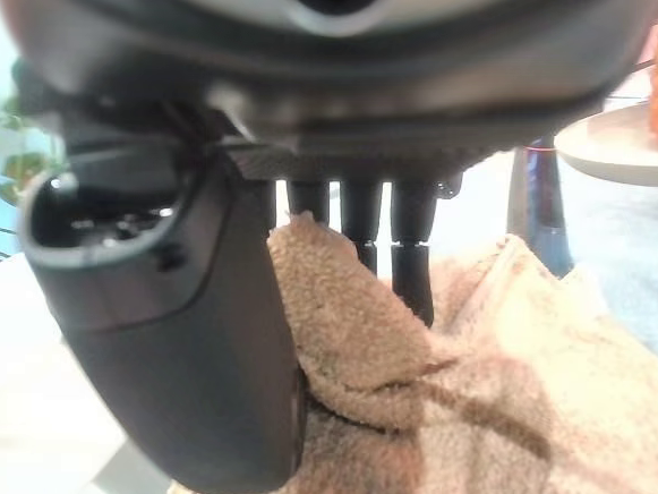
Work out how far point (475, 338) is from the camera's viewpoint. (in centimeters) Somewhere near 12.4 cm.
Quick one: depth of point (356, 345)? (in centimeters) Approximately 9.6 cm.
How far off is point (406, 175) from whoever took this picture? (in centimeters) It's about 9.0 cm away.
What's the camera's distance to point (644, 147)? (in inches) 10.0 in or so.
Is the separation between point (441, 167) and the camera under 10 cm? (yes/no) Yes.
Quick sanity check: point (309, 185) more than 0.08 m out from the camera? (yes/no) Yes.
